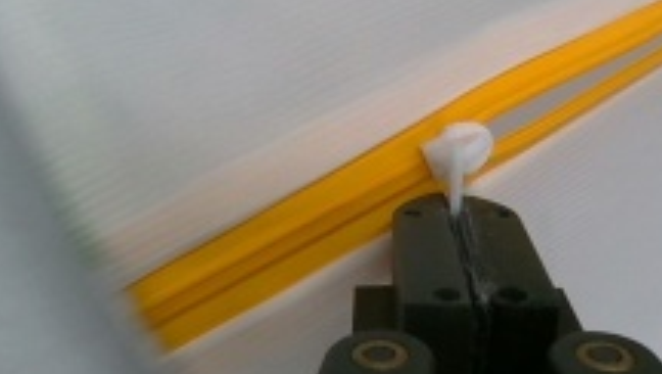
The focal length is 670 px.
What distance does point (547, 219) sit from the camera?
157 millimetres

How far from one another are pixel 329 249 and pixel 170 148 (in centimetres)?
3.3

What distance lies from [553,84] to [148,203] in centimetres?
10.4

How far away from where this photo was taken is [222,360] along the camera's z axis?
4.27 inches

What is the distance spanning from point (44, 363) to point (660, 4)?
17.7 centimetres

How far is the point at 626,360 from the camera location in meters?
0.069

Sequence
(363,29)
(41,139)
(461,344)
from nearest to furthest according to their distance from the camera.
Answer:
(461,344) → (41,139) → (363,29)

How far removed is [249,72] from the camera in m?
0.125

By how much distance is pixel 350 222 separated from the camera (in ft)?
0.410

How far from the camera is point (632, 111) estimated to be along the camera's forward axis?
0.571 feet

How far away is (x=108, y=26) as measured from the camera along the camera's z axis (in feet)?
0.368

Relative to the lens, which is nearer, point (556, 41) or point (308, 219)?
point (308, 219)

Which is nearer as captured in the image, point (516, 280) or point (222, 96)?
point (516, 280)

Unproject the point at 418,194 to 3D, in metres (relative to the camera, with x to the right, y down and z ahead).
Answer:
(0.018, 0.002, 0.134)

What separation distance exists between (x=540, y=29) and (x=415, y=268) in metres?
0.101

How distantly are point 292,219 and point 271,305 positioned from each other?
1.6 centimetres

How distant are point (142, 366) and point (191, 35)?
5.7 cm

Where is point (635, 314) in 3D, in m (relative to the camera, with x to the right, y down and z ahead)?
(0.079, 0.033, 0.163)

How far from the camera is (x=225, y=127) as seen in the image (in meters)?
0.120

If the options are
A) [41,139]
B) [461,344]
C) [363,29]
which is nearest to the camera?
[461,344]

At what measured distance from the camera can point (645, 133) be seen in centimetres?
17.4

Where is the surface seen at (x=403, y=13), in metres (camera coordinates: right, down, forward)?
(0.016, -0.037, 0.147)

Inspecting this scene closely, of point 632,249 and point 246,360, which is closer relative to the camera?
point 246,360
